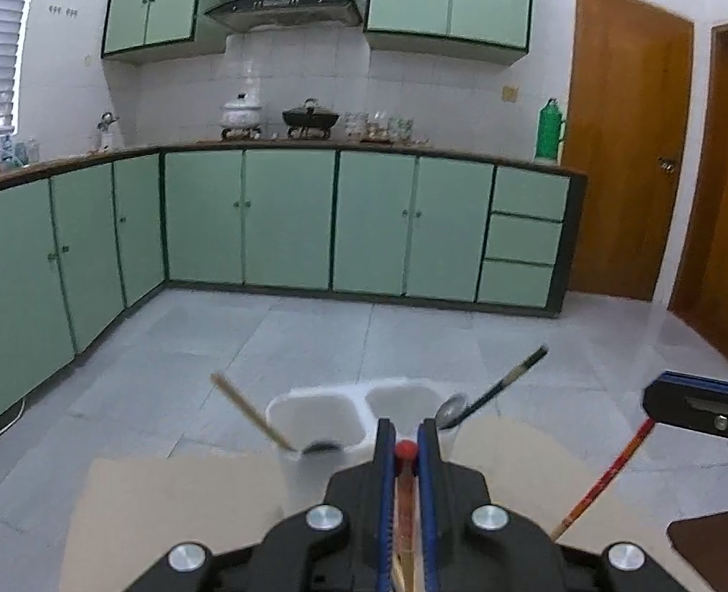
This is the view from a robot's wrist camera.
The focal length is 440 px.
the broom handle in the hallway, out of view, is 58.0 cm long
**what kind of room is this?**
a kitchen

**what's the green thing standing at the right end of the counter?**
it's a green thermos-style flask with a handle.

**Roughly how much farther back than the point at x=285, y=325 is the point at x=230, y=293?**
Approx. 0.35 m

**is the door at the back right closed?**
yes, it's shut

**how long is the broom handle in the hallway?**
58.0 cm

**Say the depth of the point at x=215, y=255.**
Approx. 2.22 m

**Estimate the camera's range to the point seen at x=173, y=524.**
Approx. 0.34 m

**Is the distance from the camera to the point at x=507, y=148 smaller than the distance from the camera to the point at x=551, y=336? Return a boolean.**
False

